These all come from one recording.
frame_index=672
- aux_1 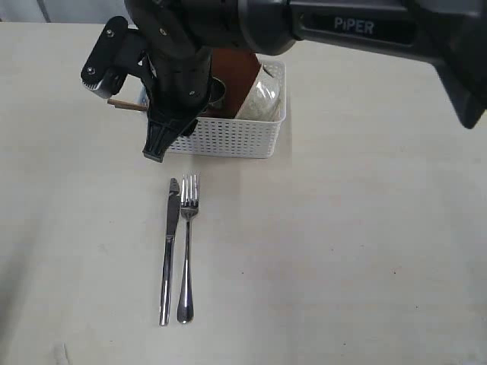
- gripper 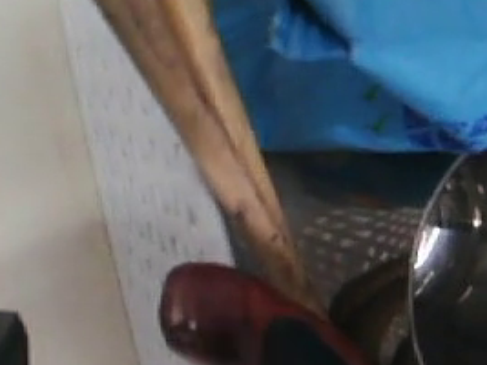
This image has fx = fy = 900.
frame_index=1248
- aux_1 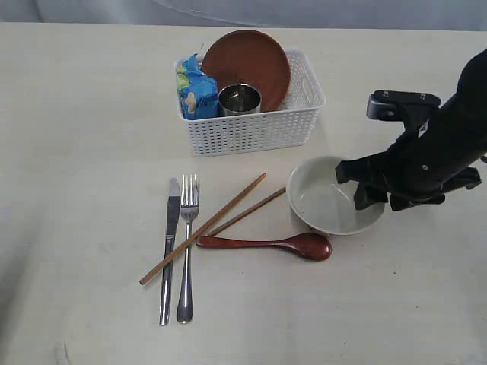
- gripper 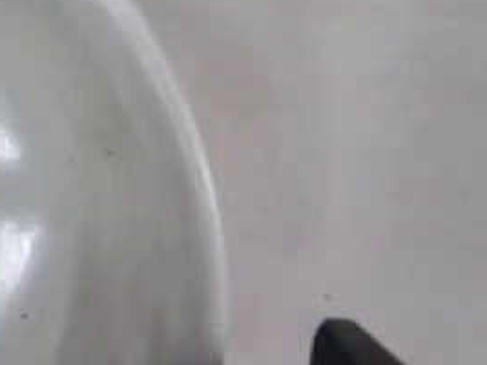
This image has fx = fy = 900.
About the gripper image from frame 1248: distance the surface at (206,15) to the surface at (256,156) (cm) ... 3
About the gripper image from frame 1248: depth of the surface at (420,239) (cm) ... 16
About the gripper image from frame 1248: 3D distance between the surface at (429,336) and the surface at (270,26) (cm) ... 6
